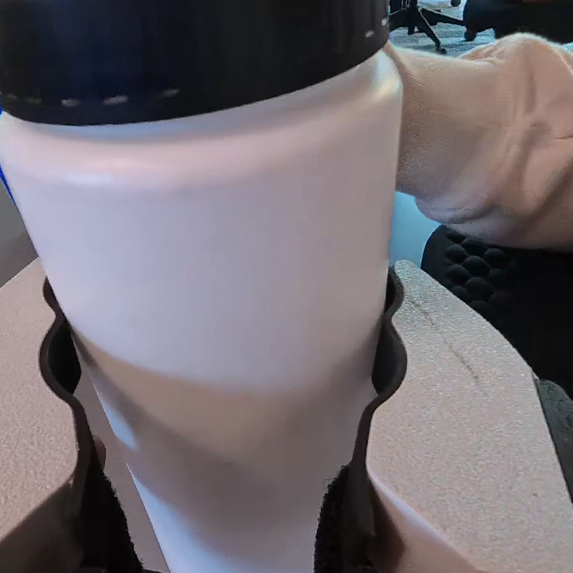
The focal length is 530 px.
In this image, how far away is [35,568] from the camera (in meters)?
0.062

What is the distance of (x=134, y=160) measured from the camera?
6.7 centimetres

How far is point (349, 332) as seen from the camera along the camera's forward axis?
97 mm

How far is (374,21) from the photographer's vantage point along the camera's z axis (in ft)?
0.250

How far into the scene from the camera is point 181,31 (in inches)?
2.40

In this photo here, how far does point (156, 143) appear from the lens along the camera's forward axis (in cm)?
6.7

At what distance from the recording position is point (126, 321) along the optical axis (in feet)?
0.274

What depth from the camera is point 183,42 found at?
0.202 ft

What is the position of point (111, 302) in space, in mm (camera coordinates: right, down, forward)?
(-29, 3, 82)

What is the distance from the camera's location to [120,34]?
6.0 centimetres
